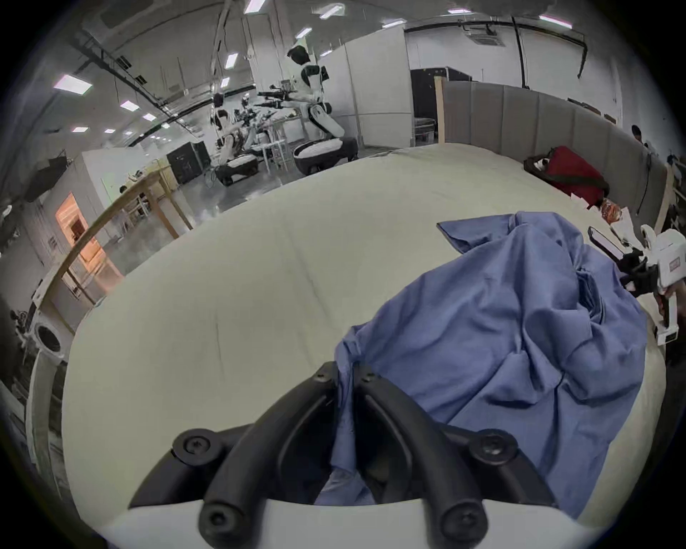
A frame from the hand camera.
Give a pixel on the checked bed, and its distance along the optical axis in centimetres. No checked bed visible
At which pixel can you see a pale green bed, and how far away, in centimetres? x=259, y=282, 28 cm
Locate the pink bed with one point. No pink bed in this image
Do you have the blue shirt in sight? Yes
